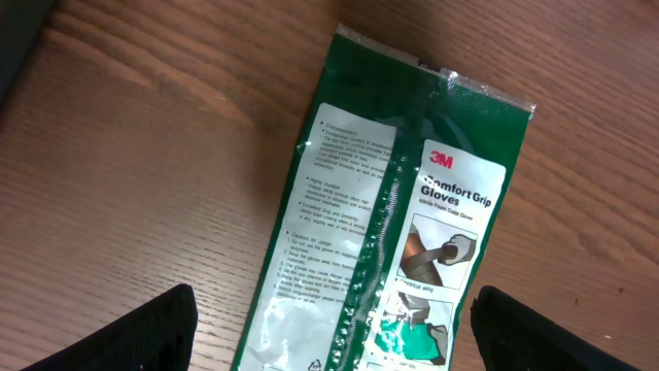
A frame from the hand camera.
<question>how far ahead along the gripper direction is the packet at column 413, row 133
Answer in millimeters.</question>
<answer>131 mm</answer>
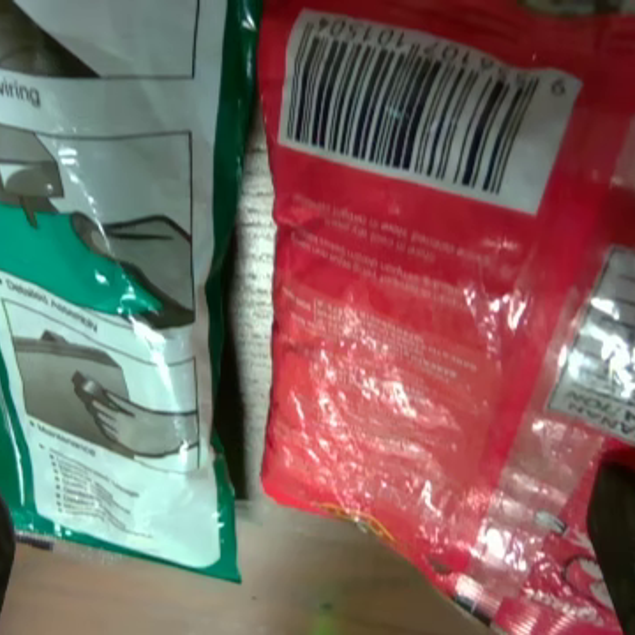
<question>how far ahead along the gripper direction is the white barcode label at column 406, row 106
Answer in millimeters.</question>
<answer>15 mm</answer>
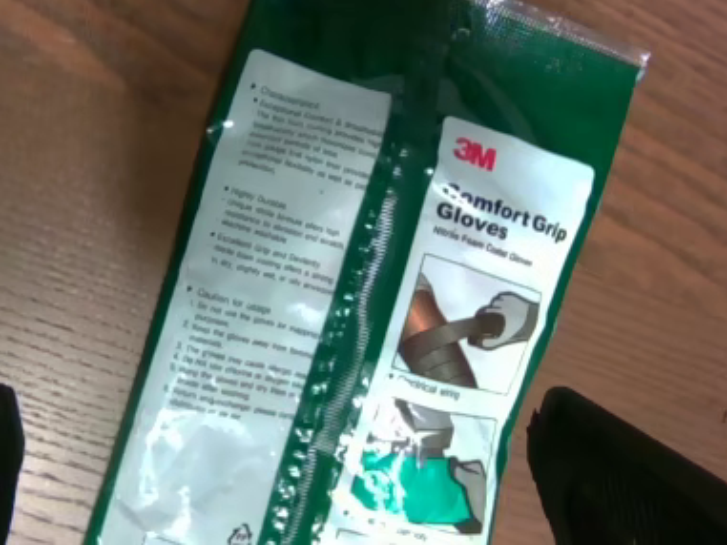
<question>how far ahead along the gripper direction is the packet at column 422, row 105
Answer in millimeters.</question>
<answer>131 mm</answer>
